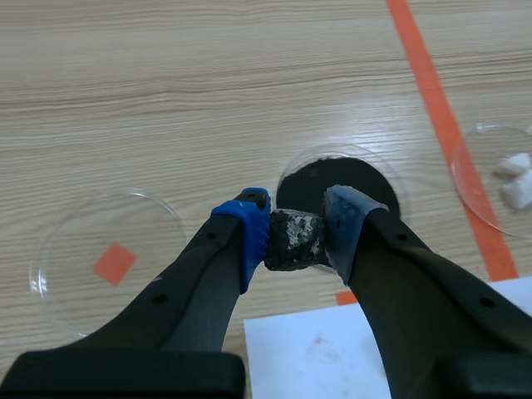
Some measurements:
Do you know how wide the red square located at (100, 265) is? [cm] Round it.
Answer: 2 centimeters wide.
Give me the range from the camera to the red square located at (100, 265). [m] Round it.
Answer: That's 0.20 meters.
